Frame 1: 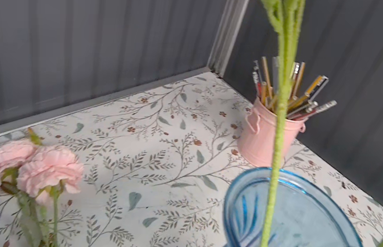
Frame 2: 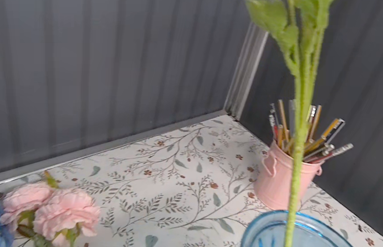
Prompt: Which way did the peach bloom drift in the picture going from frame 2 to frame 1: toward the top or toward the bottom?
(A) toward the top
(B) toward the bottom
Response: A

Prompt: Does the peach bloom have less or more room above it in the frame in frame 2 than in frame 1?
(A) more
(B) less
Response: A

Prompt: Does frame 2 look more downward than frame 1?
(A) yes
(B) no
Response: B

